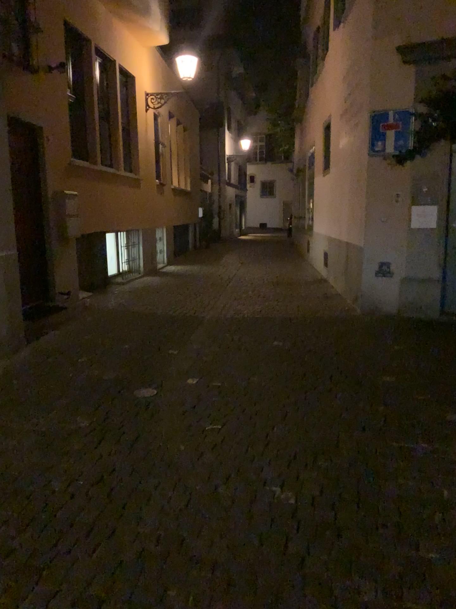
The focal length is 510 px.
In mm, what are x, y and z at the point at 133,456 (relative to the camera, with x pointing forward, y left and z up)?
(3094, 575, -971)

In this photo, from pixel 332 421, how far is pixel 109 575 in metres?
1.94

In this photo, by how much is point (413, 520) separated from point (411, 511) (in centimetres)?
7

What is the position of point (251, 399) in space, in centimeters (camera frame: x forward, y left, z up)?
(399, -20, -80)

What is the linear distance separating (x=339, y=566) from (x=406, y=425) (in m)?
1.49

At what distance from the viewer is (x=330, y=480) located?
9.30 ft

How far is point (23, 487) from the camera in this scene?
2707mm

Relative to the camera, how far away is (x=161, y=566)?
217 centimetres

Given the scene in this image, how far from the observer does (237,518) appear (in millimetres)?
2514

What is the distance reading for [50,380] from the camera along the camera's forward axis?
14.0ft

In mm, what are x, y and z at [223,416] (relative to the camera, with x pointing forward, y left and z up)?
(3695, 27, -865)

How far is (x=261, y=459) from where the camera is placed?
3.08 metres

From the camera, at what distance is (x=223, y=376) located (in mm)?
4531

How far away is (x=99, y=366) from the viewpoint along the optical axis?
4.69 m

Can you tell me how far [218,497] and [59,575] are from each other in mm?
889

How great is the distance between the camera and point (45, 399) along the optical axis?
3.87 metres
